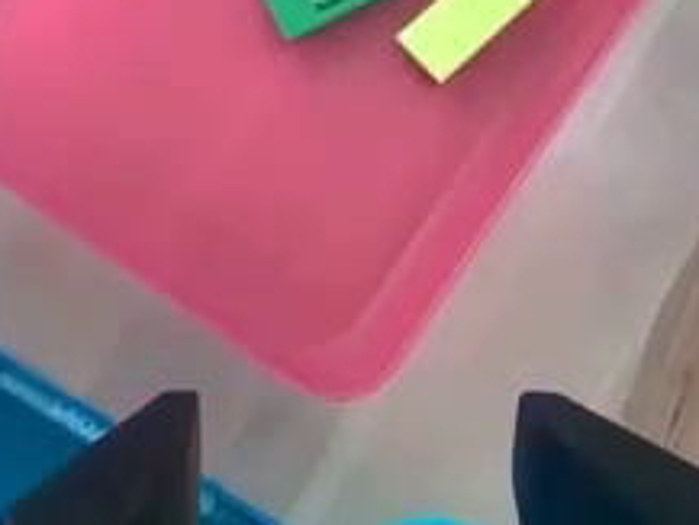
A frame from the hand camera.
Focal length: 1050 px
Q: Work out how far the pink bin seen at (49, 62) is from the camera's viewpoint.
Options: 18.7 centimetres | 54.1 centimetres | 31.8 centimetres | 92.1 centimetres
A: 31.8 centimetres
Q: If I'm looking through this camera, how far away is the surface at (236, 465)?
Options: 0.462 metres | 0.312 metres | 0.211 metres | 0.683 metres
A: 0.312 metres
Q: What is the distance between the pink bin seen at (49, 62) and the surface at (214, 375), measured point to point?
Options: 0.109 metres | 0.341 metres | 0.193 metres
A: 0.109 metres
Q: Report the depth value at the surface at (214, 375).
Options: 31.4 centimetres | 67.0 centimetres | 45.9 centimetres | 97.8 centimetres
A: 31.4 centimetres
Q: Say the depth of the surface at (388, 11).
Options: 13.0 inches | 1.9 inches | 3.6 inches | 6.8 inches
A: 13.0 inches
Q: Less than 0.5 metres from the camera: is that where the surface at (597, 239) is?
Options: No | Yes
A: Yes
